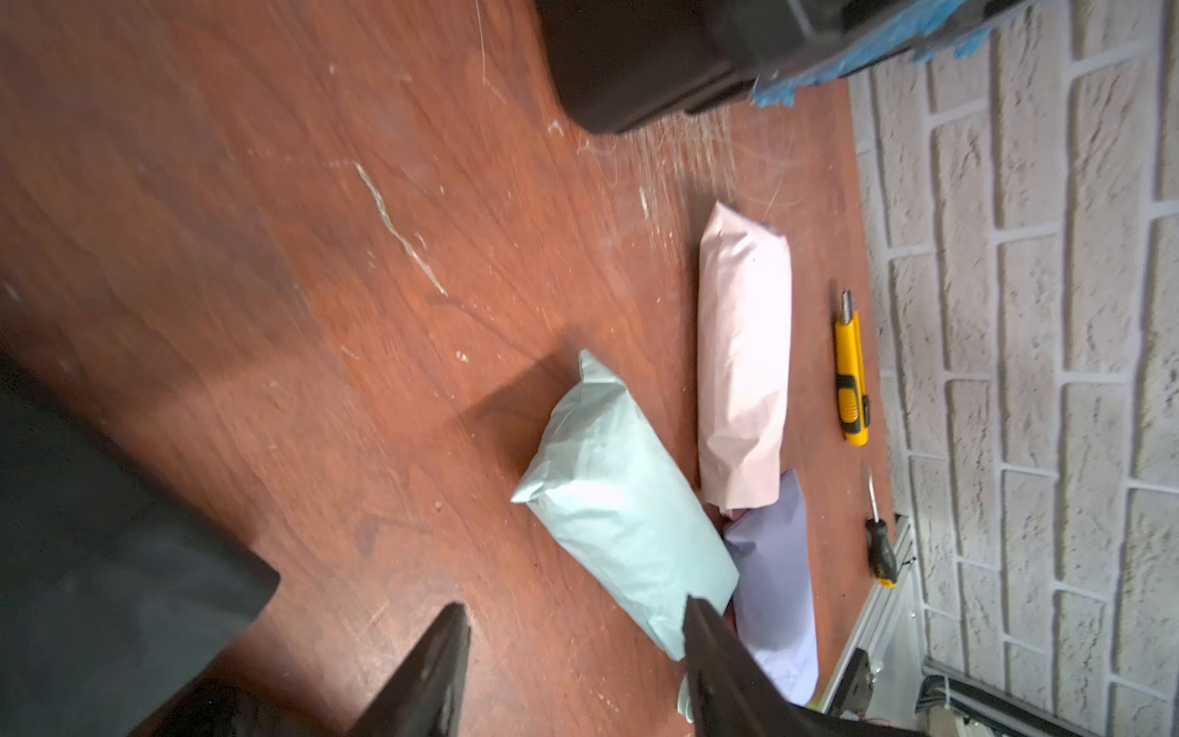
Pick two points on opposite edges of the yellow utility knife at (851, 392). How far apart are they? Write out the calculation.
Real size ≈ 14.3 cm
Edge pixels: (841, 301), (858, 445)
Size in the image = √((858 - 841)² + (445 - 301)²) = 145 px
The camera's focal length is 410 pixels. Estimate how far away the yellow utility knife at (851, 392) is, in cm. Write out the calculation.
Depth = focal length · real size / size in the image = 410 · 14.3 / 145 = 40.4 cm
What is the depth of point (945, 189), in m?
0.43
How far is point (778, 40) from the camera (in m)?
0.13
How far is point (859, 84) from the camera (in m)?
0.44
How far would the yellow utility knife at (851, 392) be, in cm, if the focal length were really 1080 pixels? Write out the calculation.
Depth = focal length · real size / size in the image = 1080 · 14.3 / 145 = 106.5 cm
